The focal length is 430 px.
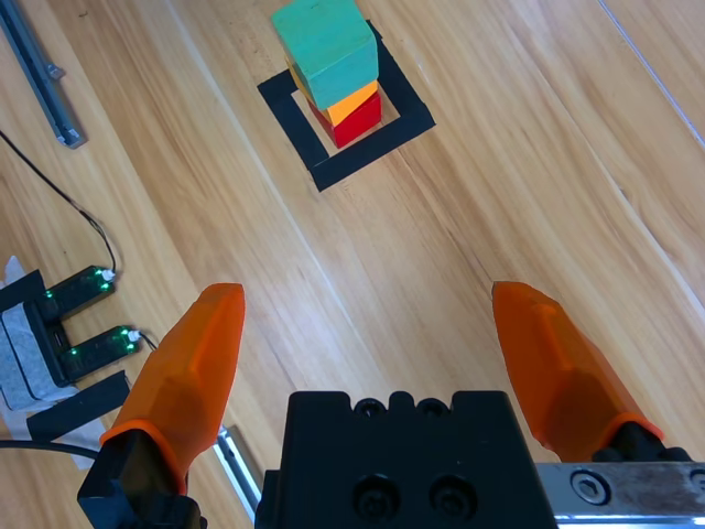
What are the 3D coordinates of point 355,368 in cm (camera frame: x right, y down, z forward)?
(0.2, 7.0, 31.7)

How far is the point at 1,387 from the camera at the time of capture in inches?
12.59

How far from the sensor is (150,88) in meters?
0.35

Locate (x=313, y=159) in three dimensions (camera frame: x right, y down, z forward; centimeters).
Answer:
(-3.0, -8.8, 33.3)

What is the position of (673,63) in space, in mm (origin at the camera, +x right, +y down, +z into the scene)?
(236, -154, 314)

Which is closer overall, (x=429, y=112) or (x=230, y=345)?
(x=230, y=345)

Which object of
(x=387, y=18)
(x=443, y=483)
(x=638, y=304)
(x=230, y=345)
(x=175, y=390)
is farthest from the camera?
(x=387, y=18)

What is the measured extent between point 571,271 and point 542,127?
0.358 feet

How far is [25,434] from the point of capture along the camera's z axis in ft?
1.10

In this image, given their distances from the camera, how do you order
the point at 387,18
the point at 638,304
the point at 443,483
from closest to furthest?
the point at 443,483 → the point at 638,304 → the point at 387,18

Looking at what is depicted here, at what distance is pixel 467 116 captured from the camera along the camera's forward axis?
0.33 metres

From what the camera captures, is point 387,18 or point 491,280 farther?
point 387,18

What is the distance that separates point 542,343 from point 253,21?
34.9 cm

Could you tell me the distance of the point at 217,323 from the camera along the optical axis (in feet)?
0.38

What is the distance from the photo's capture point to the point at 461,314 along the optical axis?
1.029 ft

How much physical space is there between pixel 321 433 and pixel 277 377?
0.848 ft

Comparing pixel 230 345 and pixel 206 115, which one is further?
pixel 206 115

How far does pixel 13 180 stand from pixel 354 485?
417mm

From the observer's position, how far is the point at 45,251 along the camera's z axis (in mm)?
347

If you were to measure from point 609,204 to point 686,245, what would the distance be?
60 mm

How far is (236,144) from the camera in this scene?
0.34 meters

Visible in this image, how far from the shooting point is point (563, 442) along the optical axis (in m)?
0.10

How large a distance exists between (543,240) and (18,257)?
414mm
